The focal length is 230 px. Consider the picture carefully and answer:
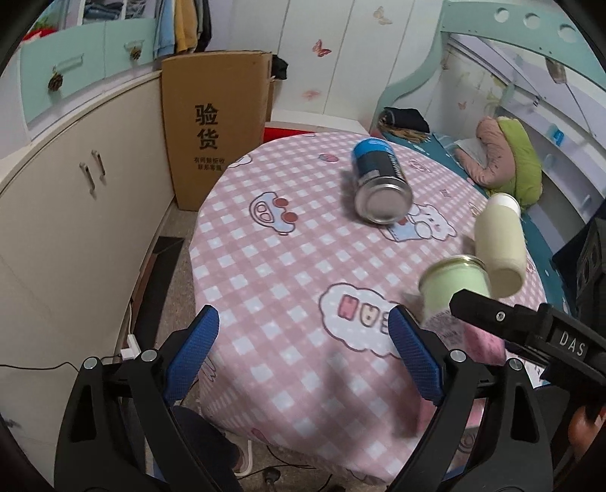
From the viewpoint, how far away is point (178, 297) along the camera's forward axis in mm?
875

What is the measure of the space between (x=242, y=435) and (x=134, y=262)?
894mm

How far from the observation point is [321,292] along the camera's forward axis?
0.191 m

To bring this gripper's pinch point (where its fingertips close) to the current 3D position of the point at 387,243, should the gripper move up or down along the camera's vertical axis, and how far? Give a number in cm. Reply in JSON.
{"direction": "up", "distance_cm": 3.5}

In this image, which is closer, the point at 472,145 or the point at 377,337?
the point at 377,337

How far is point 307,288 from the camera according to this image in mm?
191

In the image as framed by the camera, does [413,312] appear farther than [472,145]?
No

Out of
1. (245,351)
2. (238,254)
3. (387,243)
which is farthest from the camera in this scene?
(387,243)

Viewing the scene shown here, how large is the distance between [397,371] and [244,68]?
0.969 metres

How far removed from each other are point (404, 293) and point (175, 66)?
3.413 ft

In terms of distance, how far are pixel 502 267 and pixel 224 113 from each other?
100.5 cm

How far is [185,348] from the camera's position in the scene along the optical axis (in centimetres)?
7.7

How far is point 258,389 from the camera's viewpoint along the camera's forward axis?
13.0 centimetres

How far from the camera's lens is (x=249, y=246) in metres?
0.209

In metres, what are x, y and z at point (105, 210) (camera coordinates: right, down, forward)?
(-0.644, -0.106, 0.544)

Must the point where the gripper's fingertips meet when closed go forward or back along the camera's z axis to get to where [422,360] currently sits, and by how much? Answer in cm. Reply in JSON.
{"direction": "back", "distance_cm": 5.8}

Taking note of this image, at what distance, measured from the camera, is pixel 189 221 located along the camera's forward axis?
3.820 feet

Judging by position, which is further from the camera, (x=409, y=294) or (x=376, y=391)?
(x=409, y=294)

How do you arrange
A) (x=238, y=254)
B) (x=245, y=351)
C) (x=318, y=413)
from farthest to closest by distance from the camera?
(x=238, y=254) → (x=245, y=351) → (x=318, y=413)

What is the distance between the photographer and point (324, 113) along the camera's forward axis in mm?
1493

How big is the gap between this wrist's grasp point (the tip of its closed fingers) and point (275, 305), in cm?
5.2

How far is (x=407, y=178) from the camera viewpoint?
1.183 ft

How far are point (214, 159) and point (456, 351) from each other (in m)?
1.111

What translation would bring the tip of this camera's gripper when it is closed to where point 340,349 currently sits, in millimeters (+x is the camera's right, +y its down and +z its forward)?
(27, 44, 28)

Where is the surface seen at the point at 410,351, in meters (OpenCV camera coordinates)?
(0.045, 0.046, 0.084)

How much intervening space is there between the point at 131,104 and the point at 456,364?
3.200 ft

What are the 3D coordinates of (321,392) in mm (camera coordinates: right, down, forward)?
(11, 101, 135)
